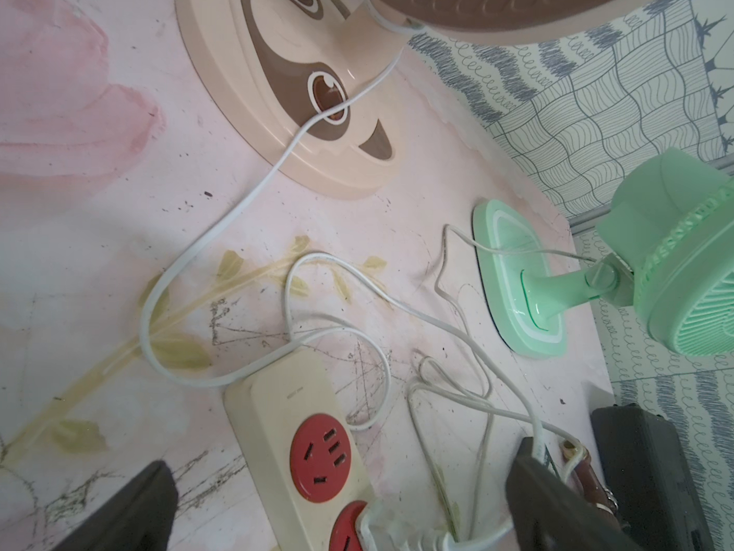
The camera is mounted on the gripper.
Check whether the power strip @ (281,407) sits less than 10 cm away from the jaw tips. Write 1 for yes and 0 for no. 1
up or down, end-effector frame, gripper line to the plug @ (396,546), how far 8.3 cm down
What is the lateral distance, with direction, from the gripper tips to the plug @ (396,546)? 2.4 cm to the right
